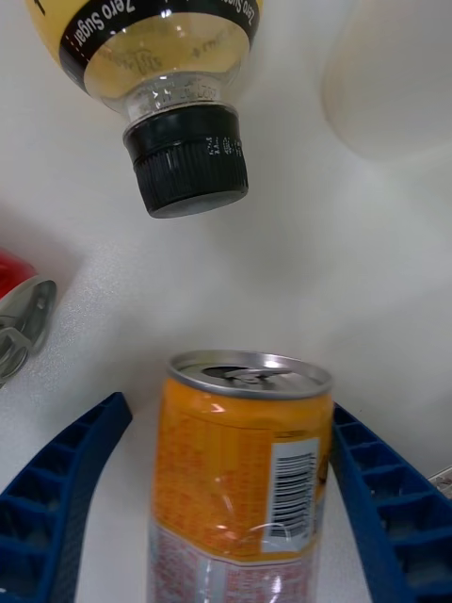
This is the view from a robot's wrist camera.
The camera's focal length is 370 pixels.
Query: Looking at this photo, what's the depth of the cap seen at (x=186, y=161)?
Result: 9.3 cm
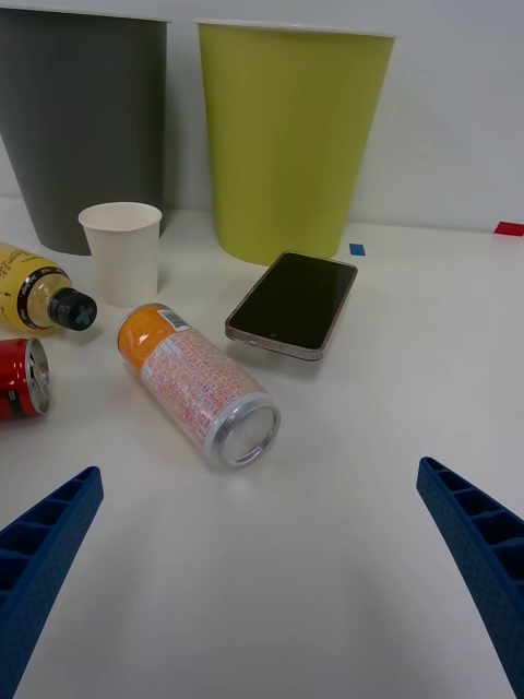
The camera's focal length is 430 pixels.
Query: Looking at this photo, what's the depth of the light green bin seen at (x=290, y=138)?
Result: 41.1 cm
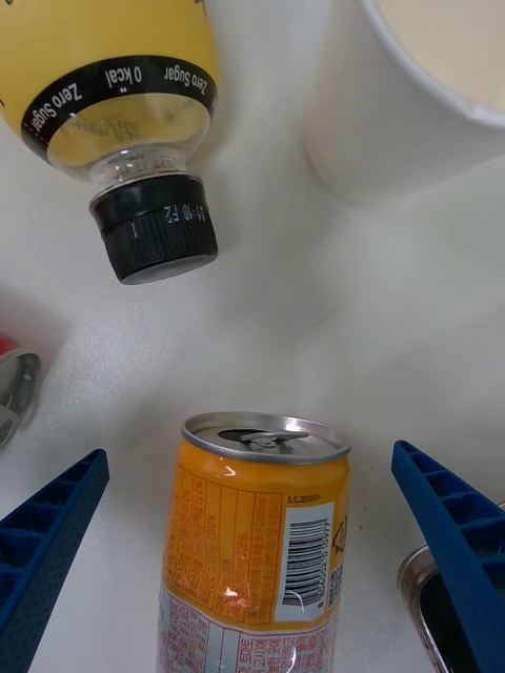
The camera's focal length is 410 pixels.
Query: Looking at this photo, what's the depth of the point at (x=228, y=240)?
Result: 15.3 cm
